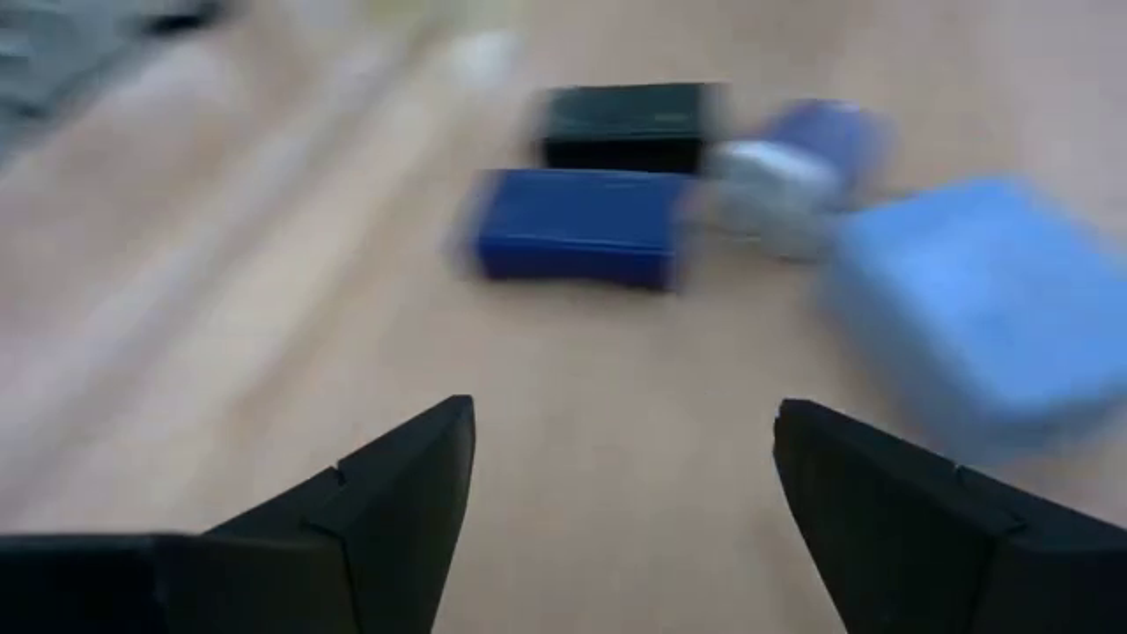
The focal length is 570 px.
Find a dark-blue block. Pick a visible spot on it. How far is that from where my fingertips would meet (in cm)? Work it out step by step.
Where the fingertips would meet: at (622, 418), depth ≈ 10.9 cm
Dark-blue block: at (576, 222), depth ≈ 16.0 cm
Ahead = object depth - fingertip depth = 16.0 - 10.9 = 5.1 cm
Right of the fingertips ≈ -0.8 cm
Down from the fingertips ≈ -4.6 cm
Distance = √(ahead² + right² + down²) = √(5.1² + (-0.8)² + (-4.6)²) = 6.9 cm
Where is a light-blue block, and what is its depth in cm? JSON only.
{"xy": [976, 289], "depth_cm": 11.3}
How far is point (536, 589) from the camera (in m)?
0.114
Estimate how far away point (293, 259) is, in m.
0.193
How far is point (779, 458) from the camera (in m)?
0.104
